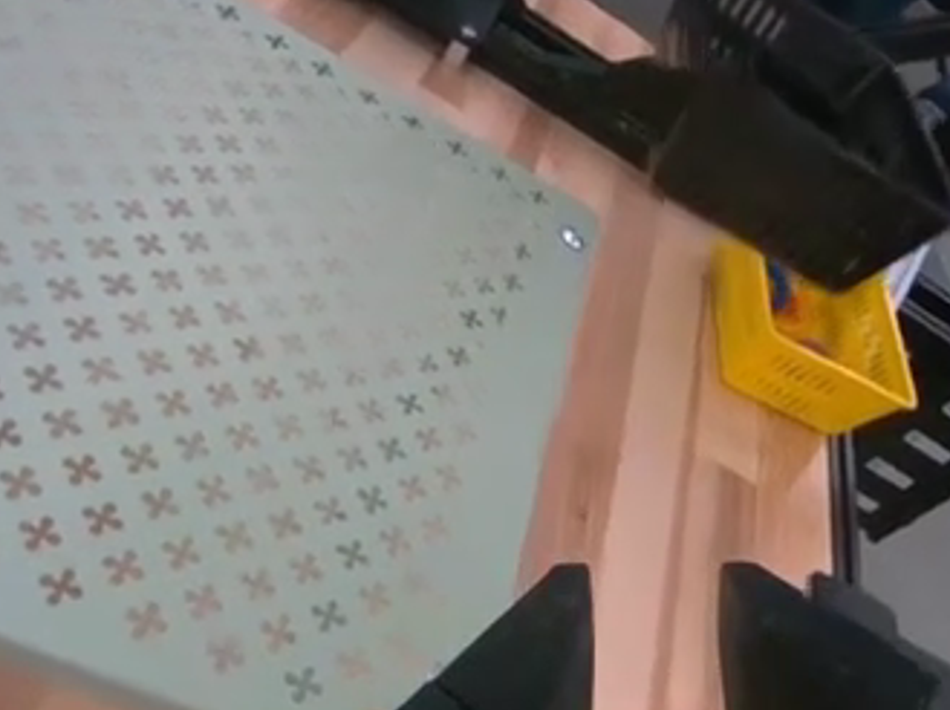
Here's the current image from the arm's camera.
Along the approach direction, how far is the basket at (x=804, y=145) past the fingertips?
9.1 inches.
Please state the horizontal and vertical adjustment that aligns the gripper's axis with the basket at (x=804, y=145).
Right 2.6 inches, up 1.6 inches.
